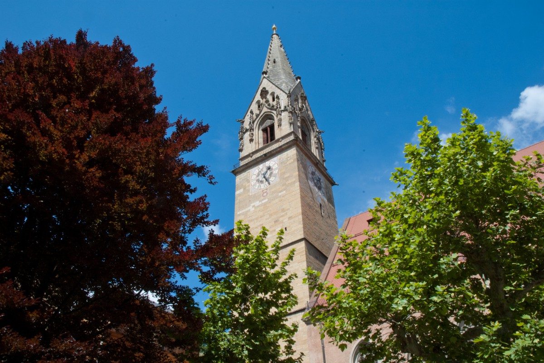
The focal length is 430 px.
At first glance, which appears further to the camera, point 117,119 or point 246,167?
point 246,167

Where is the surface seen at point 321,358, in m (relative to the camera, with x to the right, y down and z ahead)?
(1.80, 6.40, 15.70)

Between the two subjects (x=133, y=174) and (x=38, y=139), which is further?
(x=133, y=174)

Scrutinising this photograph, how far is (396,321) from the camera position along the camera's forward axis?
953 centimetres

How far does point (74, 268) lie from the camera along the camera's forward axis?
275 inches

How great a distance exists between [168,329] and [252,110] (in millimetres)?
27233

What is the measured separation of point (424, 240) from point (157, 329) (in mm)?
5635

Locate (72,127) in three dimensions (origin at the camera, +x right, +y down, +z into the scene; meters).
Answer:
(-3.34, -0.90, 7.25)

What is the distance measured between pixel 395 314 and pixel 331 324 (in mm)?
1470

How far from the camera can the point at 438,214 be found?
30.8 feet

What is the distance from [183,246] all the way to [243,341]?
10.2 feet

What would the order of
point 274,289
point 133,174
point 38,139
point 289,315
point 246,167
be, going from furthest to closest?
point 246,167, point 289,315, point 274,289, point 133,174, point 38,139

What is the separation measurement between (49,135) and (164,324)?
371 centimetres

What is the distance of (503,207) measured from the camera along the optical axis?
9.54 meters

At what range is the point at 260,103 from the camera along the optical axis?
3356cm

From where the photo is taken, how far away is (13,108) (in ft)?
24.3

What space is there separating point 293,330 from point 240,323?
5.29 ft

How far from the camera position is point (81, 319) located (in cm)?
666

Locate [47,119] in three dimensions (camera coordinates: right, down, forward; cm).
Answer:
(-365, -101, 704)

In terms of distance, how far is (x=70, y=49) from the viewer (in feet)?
29.4

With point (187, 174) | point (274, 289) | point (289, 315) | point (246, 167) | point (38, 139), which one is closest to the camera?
point (38, 139)

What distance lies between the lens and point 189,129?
959cm

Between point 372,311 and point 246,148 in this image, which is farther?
point 246,148
